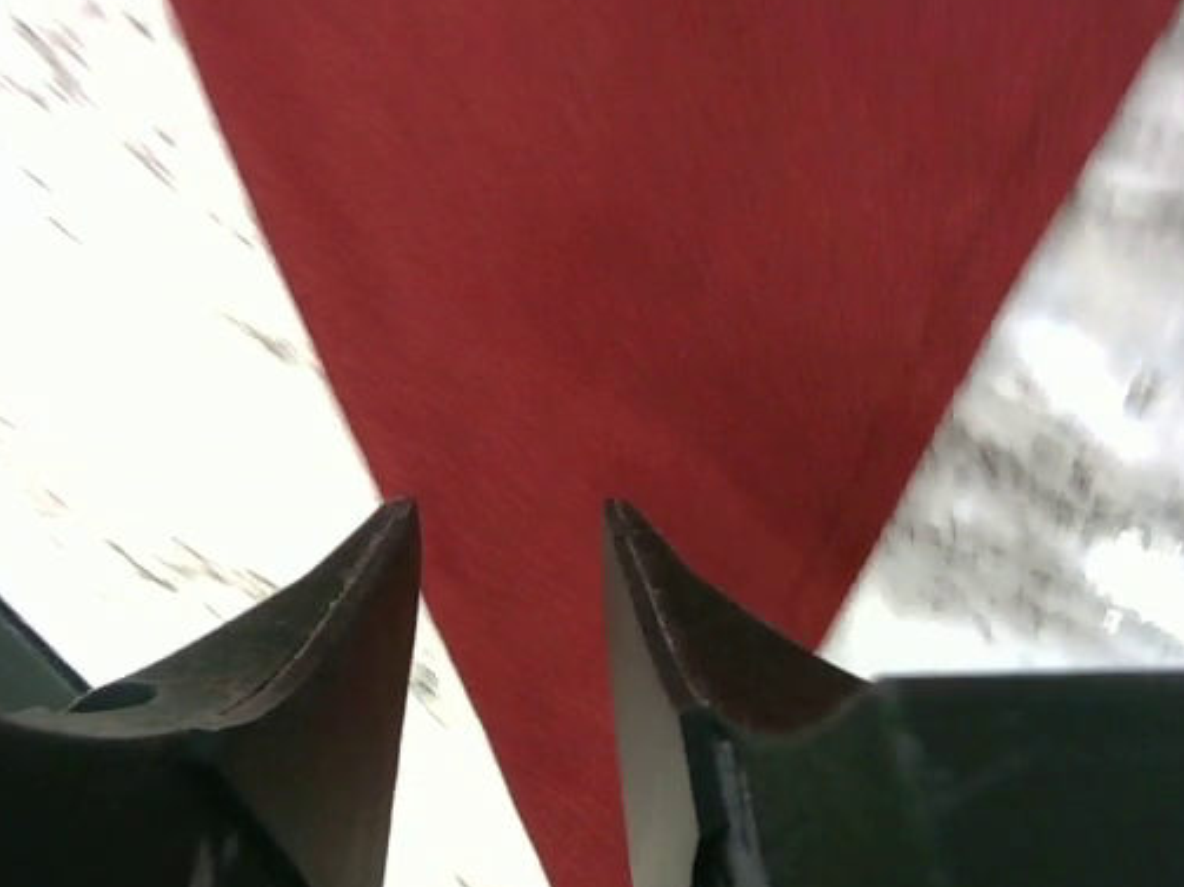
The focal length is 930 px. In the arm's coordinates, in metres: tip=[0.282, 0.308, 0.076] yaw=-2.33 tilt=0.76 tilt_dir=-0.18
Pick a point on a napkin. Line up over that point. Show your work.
Napkin: at (681, 184)
Going straight down, the gripper lands at: (631, 436)
Gap right in the picture: about 0.011 m
Gap up in the picture: about 0.051 m
Picture right, in the arm's axes = (cos(yaw), sin(yaw)) = (cos(-2.33), sin(-2.33)) = (-0.688, -0.725)
Picture up, in the arm's axes = (-sin(yaw), cos(yaw)) = (0.725, -0.688)
Move = gap right * picture right + gap up * picture up = 0.011 * (-0.688, -0.725) + 0.051 * (0.725, -0.688) = (0.029, -0.043) m
New position = tip + move = (0.282, 0.308) + (0.029, -0.043) = (0.311, 0.265) m
Distance to move = sqrt(0.029^2 + (-0.043)^2) = 0.052 m
Lined up already (within 0.02 m)? 0.052 >= 0.02, so no
